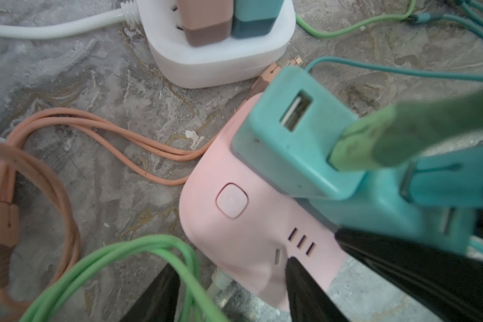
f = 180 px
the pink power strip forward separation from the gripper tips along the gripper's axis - 1.0 cm
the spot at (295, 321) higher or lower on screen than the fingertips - lower
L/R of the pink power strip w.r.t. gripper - right
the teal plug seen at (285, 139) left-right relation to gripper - right
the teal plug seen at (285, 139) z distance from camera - 5.5 cm
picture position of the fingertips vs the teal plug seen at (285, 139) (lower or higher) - lower
